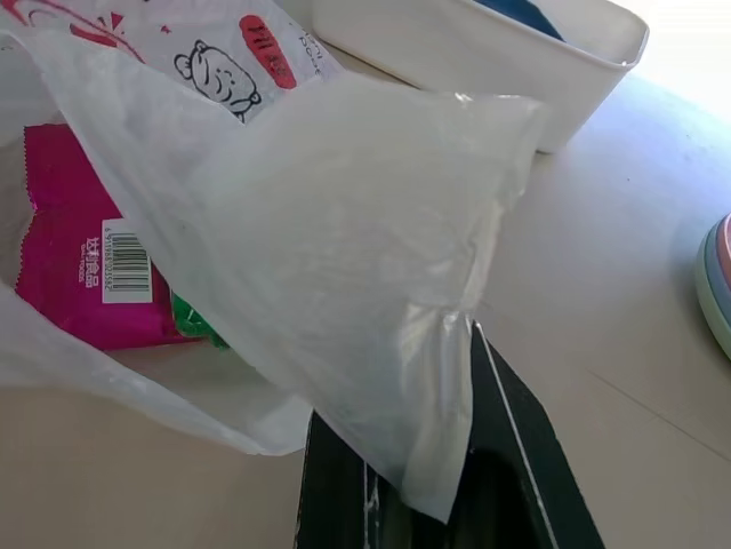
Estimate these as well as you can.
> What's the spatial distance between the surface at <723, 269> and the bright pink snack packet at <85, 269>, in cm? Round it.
36 centimetres
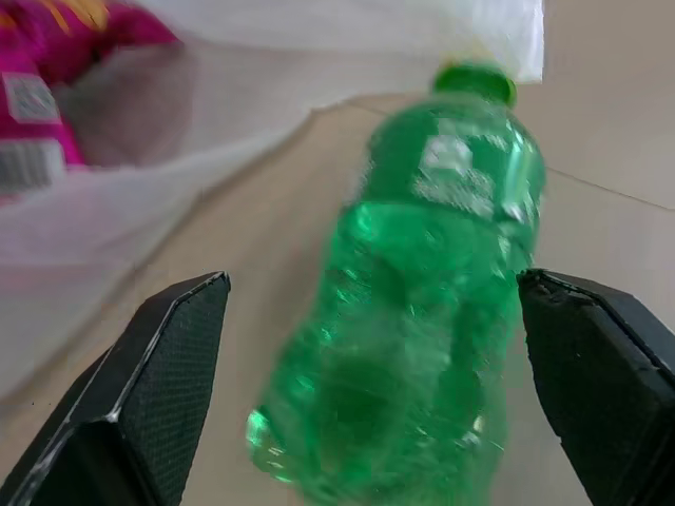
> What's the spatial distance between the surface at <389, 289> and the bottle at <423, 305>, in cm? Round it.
1 centimetre
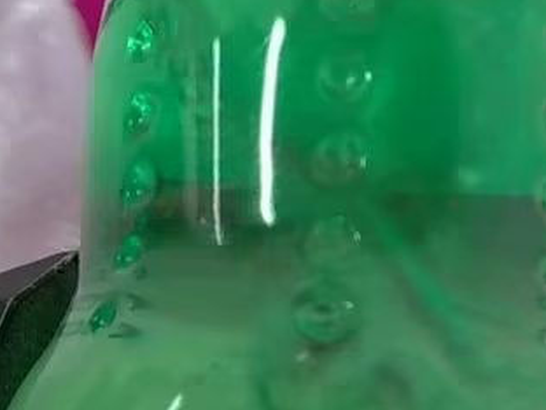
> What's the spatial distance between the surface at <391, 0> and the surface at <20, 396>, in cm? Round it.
5 centimetres
